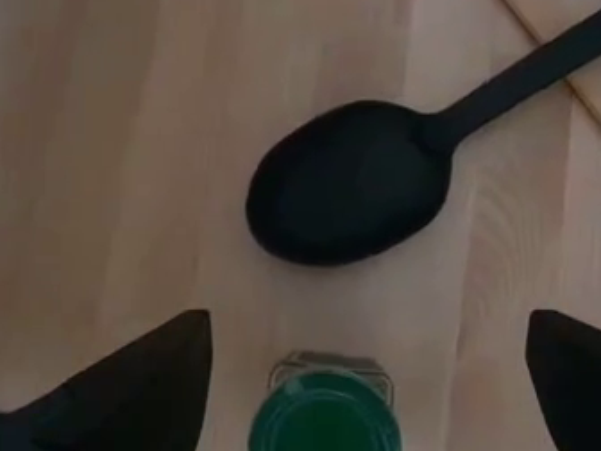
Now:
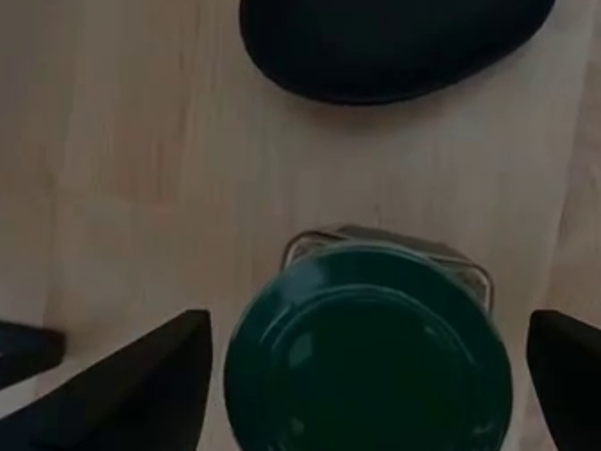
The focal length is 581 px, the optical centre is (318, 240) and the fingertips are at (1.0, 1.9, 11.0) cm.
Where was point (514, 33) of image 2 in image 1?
[420, 219]
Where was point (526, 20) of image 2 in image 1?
[428, 212]
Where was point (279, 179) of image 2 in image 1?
[264, 315]
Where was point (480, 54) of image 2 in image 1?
[399, 232]
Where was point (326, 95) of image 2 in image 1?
[300, 259]
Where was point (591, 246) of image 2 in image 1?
[479, 356]
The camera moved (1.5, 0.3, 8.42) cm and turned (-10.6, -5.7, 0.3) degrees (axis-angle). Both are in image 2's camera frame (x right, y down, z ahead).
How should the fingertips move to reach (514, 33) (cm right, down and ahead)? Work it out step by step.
In image 1: (420, 219)
Lens distortion: small
Without the rotation = (420, 219) rotated by (10.6, 5.7, -0.3) degrees = (484, 107)
Disparity in y = 107 − 33 = 74 px
Pixels from centre = 107 − 240 = -133 px
Depth = (focal length × move down − pixels from centre × move ahead) / disparity = (581 × 0.3 − (-133) × 8.42) / 74 = (174.3 − (-1119.86)) / 74 = 1294.16 / 74 = 17.5 cm
Right of the camera = (x − centre x) × depth / focal length = (514 − 318) × 17.5 / 581 = 5.9 cm
Down from the camera = (y − centre y) × depth / focal length = (33 − 240) × 17.5 / 581 = -6.2 cm
From the fingertips = (right, down, depth) − fingertips = (5.9, -6.2, 17.5) − (1.0, 1.9, 11.0) = (4.9, -8.1, 6.5) cm
Between the fingers? no
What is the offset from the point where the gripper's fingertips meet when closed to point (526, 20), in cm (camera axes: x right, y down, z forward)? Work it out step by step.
In image 1: (428, 212)
Lens distortion: small
Without the rotation = (428, 212) rotated by (10.6, 5.7, -0.3) degrees = (493, 99)
Disparity in y = 99 − 20 = 79 px
Pixels from centre = 99 − 240 = -141 px
Depth = (focal length × move down − pixels from centre × move ahead) / disparity = (581 × 0.3 − (-141) × 8.42) / 79 = (174.3 − (-1187.22)) / 79 = 1361.52 / 79 = 17.2 cm
Right of the camera = (x − centre x) × depth / focal length = (526 − 318) × 17.2 / 581 = 6.2 cm
Down from the camera = (y − centre y) × depth / focal length = (20 − 240) × 17.2 / 581 = -6.5 cm
From the fingertips = (right, down, depth) − fingertips = (6.2, -6.5, 17.2) − (1.0, 1.9, 11.0) = (5.2, -8.4, 6.2) cm
Between the fingers? no
